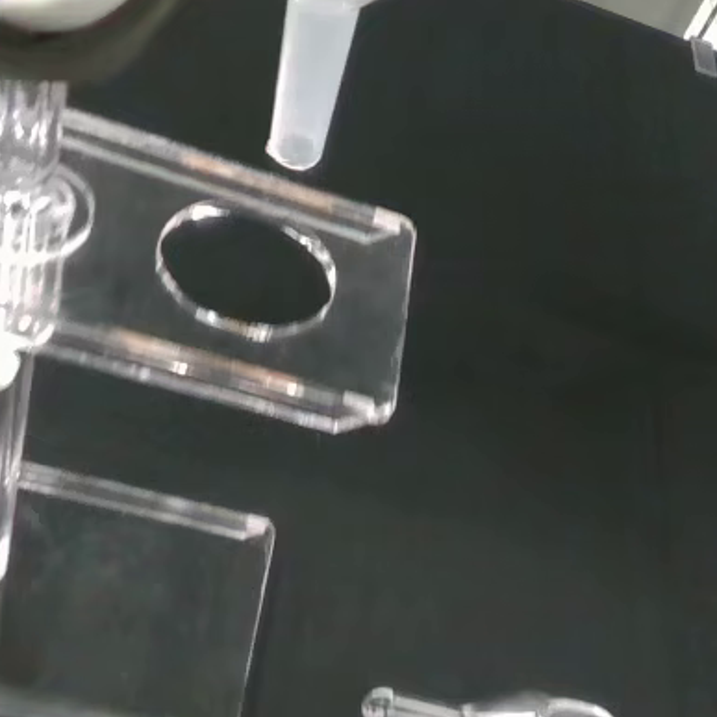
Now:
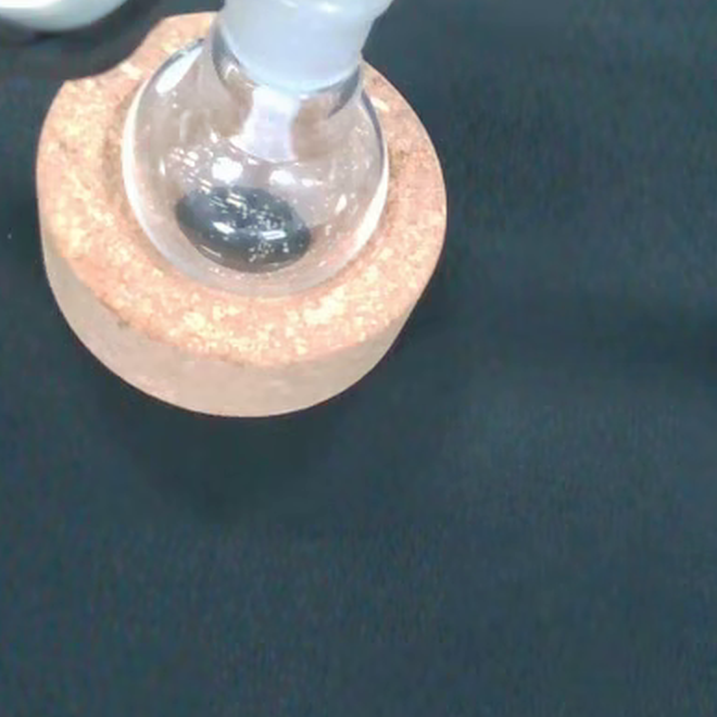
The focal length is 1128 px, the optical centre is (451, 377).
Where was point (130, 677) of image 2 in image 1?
out of view
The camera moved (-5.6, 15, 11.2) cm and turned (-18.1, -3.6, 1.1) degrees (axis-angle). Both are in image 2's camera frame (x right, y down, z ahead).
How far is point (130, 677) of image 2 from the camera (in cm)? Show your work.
In image 1: out of view, so can't triangulate
Depth ≈ 20.6 cm
